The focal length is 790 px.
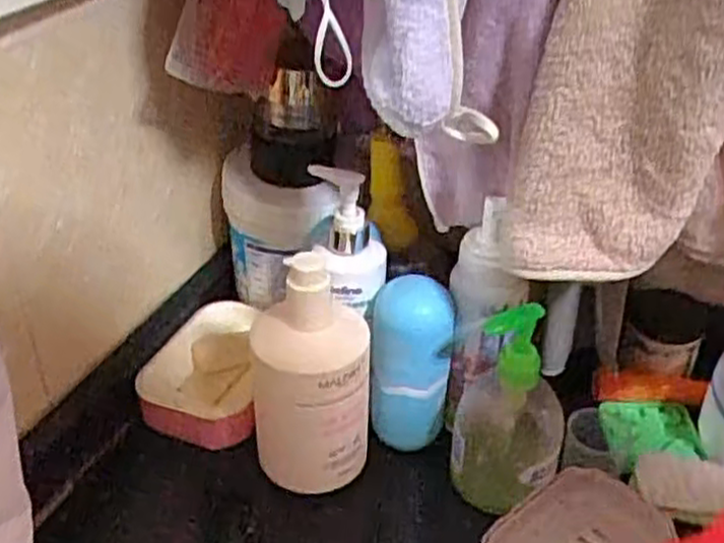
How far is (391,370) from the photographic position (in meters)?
0.528

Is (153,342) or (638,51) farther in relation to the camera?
(153,342)

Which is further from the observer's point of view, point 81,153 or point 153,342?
point 153,342

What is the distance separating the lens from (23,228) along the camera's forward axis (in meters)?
0.487

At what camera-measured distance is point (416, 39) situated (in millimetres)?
381

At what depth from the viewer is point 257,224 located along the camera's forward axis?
613 millimetres

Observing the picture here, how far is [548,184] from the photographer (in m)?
0.425

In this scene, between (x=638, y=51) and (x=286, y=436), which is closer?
(x=638, y=51)

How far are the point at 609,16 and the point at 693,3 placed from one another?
0.038 m

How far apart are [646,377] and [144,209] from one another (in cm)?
40.1

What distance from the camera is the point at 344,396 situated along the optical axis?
49.2 centimetres

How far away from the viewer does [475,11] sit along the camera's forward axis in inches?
16.61

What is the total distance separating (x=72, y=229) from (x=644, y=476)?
16.48 inches

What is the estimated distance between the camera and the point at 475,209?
20.47 inches

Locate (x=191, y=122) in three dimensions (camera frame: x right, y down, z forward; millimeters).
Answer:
(-127, -111, 586)

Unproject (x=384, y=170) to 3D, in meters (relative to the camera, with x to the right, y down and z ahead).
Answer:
(0.016, -0.075, 0.583)

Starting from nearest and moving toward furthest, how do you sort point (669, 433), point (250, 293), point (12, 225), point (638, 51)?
point (638, 51) → point (12, 225) → point (669, 433) → point (250, 293)

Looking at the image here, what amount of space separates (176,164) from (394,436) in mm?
265

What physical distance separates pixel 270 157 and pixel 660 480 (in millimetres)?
368

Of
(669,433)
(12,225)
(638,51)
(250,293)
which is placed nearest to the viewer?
(638,51)

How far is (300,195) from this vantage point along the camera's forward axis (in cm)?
59.7

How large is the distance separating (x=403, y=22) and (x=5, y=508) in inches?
12.72

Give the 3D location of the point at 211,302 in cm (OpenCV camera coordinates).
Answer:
(-12.5, 2.6, 65.8)
